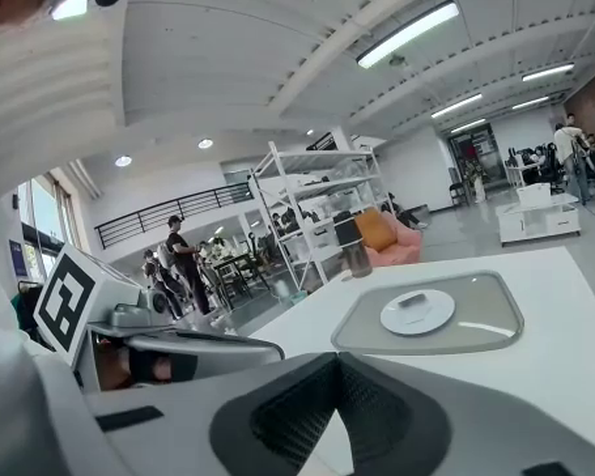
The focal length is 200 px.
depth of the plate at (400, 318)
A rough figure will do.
The camera is 35 cm from the plate at (400, 318).

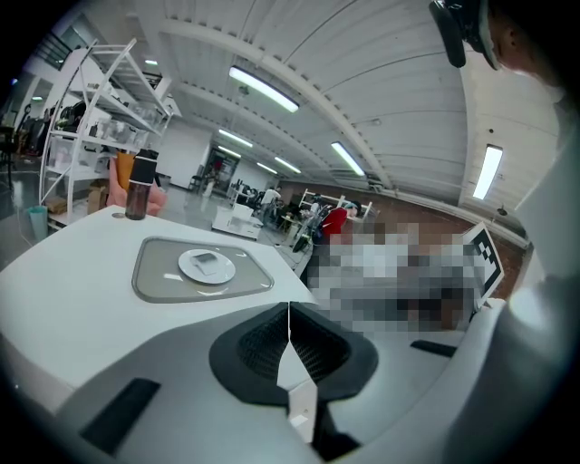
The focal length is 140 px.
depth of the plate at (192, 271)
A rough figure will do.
The camera is 30 cm from the plate at (192, 271).

